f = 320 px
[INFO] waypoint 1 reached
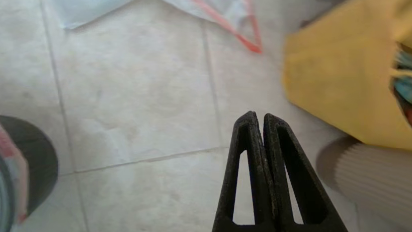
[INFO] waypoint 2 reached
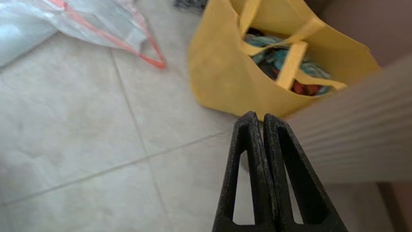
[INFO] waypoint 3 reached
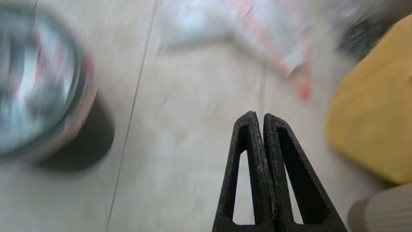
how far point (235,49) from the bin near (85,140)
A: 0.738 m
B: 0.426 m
B

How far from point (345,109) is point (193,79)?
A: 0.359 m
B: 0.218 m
A

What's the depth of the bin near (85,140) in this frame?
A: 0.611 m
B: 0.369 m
A

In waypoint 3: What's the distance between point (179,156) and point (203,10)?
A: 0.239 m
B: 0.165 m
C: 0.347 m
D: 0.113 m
C

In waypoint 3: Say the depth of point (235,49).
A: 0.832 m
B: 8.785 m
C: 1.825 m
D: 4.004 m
A

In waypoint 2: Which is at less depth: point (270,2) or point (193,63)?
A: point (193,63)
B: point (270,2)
B

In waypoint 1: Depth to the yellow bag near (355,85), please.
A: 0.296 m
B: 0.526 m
B

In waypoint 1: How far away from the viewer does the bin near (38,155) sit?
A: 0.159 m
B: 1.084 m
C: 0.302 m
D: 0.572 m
D

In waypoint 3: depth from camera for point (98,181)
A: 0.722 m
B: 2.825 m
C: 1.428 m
A

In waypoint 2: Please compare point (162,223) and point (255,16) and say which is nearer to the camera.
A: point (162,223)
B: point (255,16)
B

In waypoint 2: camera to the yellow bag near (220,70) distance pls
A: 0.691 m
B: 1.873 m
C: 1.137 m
A

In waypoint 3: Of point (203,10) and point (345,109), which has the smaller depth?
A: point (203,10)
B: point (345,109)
B

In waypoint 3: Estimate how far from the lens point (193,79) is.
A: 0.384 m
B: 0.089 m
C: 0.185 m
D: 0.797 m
D

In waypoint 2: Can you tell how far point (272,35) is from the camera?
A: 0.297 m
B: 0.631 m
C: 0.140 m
B

